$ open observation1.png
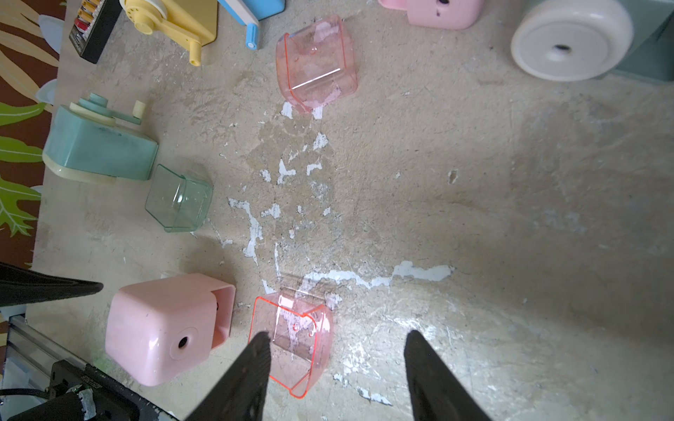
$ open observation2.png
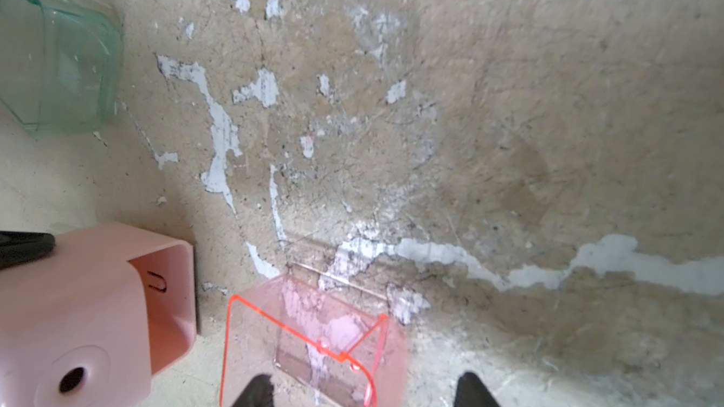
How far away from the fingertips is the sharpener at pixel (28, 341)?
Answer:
Around 3.9 inches, I'd say.
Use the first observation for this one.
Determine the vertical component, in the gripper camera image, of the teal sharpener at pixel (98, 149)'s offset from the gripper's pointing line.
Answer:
A correction of 1.1 inches up.
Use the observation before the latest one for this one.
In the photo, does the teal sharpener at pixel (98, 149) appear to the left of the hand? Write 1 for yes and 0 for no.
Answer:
1
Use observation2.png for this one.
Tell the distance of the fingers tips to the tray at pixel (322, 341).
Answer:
Around 2.3 inches to the tray at pixel (322, 341).
